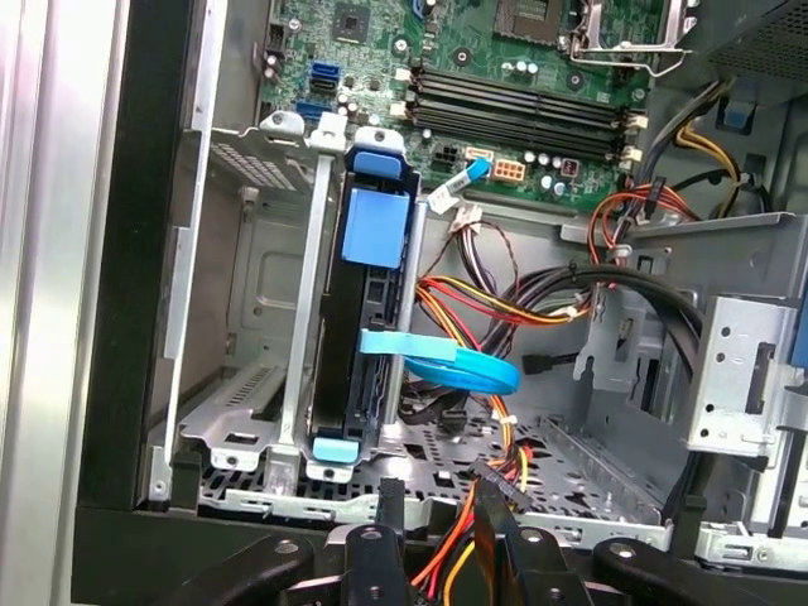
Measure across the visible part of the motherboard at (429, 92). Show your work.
Real span: about 23.8 cm
Edge pixels: (264, 78), (641, 110)
Apparent span = sqrt((641 - 264)^2 + (110 - 78)^2) = 378 px
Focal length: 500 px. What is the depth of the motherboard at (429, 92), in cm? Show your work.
Depth = focal length * real span / apparent span = 500 * 23.8 / 378 = 31.5 cm
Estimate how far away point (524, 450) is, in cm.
19.9
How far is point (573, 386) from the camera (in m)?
0.35
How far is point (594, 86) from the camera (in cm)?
32.1
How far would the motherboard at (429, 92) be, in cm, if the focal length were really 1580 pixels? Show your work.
Depth = focal length * real span / apparent span = 1580 * 23.8 / 378 = 99.5 cm
